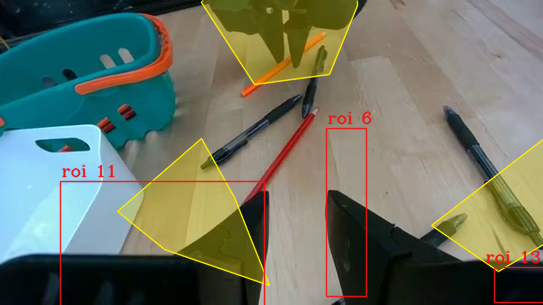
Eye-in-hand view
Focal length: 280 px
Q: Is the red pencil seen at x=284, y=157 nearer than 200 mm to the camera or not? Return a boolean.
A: false
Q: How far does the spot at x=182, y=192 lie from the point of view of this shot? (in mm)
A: about 275 mm
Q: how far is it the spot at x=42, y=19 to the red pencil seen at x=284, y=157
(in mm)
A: about 3909 mm
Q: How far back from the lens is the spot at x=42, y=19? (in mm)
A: about 2914 mm
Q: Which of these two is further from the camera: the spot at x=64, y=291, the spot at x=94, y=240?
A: the spot at x=94, y=240
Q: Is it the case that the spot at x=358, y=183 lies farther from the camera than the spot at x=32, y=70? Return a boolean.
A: false
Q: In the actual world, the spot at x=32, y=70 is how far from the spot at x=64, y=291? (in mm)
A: about 448 mm
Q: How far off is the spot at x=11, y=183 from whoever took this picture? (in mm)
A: about 270 mm
